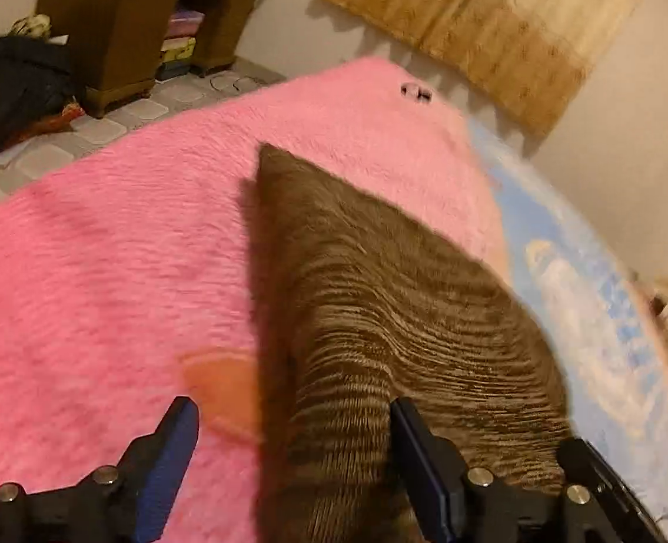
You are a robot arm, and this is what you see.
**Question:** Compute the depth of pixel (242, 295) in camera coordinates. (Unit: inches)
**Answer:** Roughly 6.0 in

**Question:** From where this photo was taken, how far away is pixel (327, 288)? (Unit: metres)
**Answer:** Roughly 0.150 m

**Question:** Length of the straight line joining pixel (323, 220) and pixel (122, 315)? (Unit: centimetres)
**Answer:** Roughly 10.5 cm

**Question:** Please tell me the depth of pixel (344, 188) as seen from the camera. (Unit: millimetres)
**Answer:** Roughly 212 mm

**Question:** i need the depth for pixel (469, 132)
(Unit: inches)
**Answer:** Roughly 31.8 in

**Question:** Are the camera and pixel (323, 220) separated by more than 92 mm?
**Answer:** Yes

